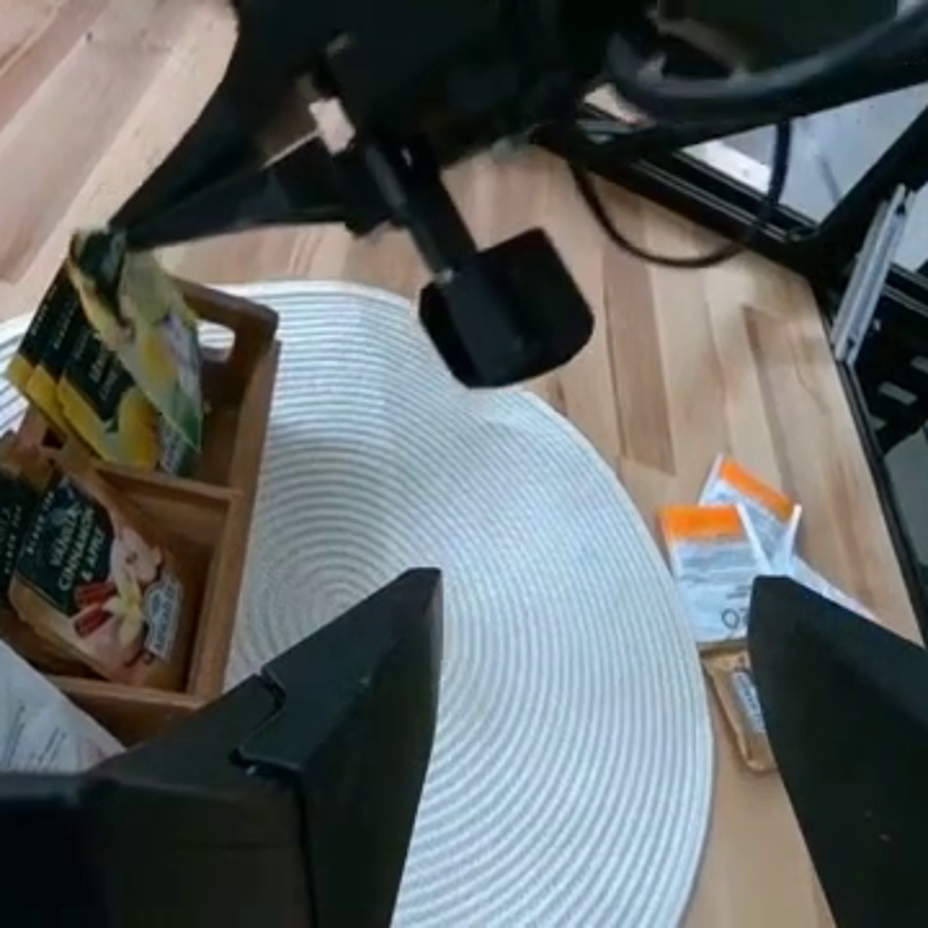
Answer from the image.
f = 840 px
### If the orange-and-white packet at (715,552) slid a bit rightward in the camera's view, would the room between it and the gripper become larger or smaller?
Larger

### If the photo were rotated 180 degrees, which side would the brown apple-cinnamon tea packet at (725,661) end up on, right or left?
Left

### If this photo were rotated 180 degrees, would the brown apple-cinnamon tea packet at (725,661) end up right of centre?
No

